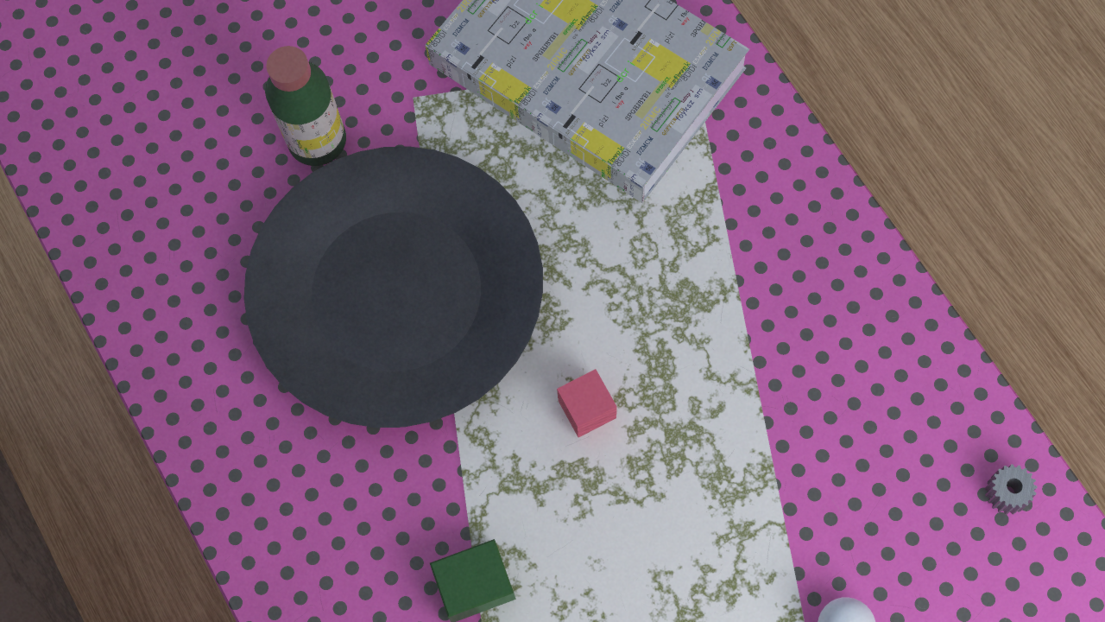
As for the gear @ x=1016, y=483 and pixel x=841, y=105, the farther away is pixel x=841, y=105.
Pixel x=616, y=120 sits 1.22 metres from the camera.
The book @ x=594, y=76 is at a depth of 1.23 metres.
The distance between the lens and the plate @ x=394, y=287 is 1.21 metres.
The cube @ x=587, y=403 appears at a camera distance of 1.14 metres.
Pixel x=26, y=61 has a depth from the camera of 1.29 metres.
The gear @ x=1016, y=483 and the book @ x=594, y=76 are 0.44 metres apart.
